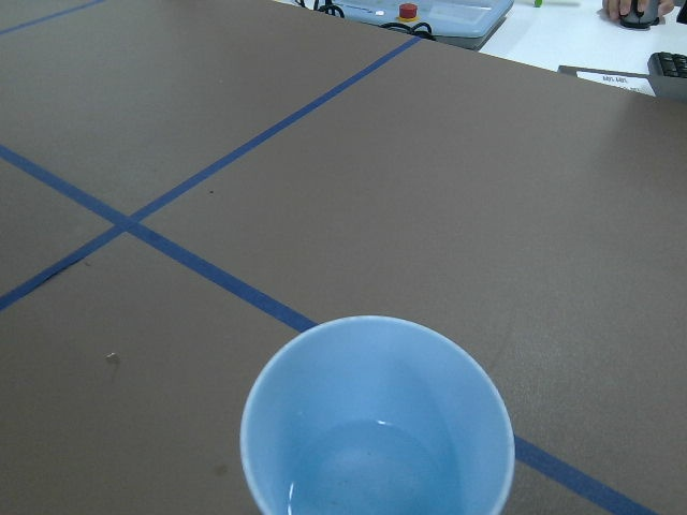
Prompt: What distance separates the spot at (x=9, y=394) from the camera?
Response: Its depth is about 23.8 cm.

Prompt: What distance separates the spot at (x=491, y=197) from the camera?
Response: Its depth is about 35.2 cm.

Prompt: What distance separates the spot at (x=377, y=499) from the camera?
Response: Its depth is about 19.7 cm.

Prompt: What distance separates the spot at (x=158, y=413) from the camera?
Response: Its depth is about 23.2 cm.

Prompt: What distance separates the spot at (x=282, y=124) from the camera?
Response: Its depth is about 42.2 cm.

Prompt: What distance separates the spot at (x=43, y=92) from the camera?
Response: Its depth is about 46.1 cm.

